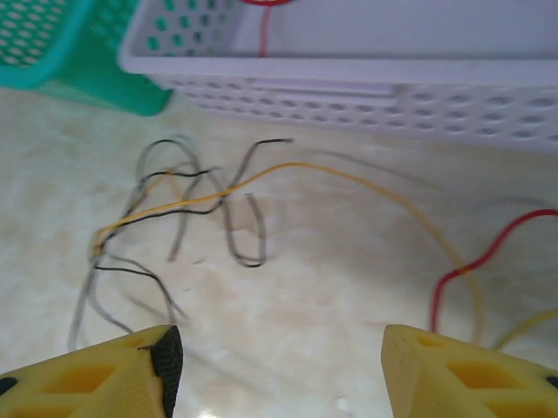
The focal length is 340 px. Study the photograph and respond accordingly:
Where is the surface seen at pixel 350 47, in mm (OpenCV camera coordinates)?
(50, -115, 237)

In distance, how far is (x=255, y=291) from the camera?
0.217m

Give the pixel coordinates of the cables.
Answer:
(186, 204)

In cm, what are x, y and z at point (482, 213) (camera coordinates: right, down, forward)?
(10.7, 0.1, 18.0)

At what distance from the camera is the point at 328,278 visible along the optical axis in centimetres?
20.2

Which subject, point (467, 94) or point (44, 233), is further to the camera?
point (44, 233)

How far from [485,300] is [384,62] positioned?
0.408 feet

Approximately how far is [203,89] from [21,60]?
0.935 feet

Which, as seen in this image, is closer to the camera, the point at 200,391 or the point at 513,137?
the point at 513,137

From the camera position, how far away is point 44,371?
68 mm

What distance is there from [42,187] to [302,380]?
30.3 cm

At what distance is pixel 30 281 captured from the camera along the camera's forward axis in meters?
0.299

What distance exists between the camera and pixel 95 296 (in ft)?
0.871

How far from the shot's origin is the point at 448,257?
18.0 cm

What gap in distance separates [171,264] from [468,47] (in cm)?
24.0

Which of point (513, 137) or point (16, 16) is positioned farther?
point (16, 16)

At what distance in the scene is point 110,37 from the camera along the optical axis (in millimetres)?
215

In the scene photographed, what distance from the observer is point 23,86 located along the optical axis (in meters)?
0.193
